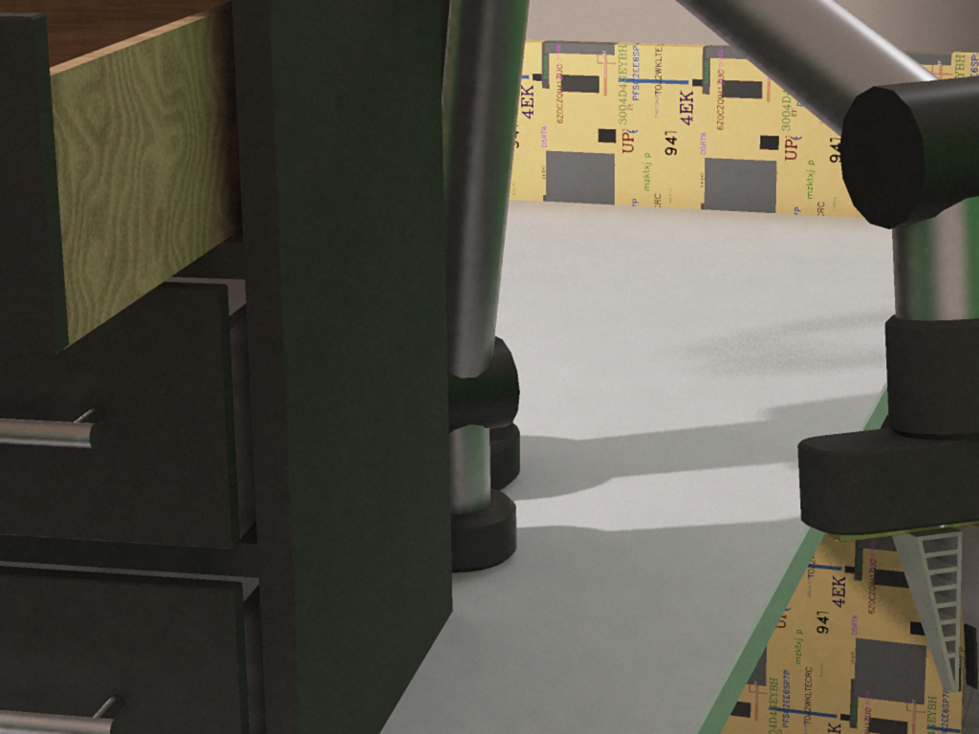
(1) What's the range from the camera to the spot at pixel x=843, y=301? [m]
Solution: 2.06 m
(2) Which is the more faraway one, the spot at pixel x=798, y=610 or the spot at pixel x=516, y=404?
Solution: the spot at pixel x=798, y=610
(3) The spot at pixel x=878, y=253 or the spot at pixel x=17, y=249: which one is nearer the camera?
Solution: the spot at pixel x=17, y=249
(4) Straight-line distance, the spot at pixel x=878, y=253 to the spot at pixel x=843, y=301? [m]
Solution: 0.20 m
